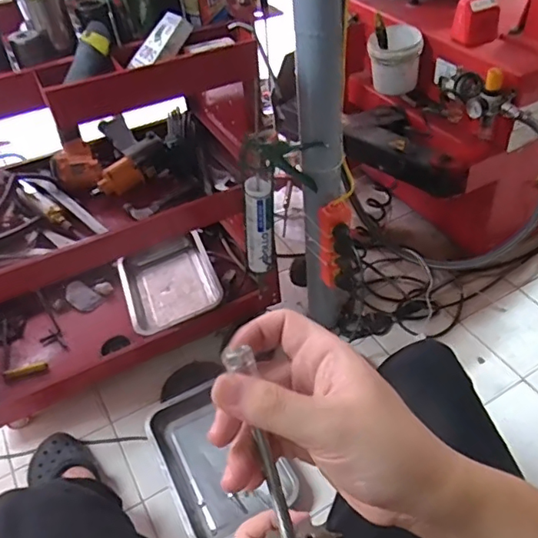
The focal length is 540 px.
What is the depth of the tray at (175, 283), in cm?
130.3
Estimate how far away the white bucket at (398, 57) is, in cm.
129.4
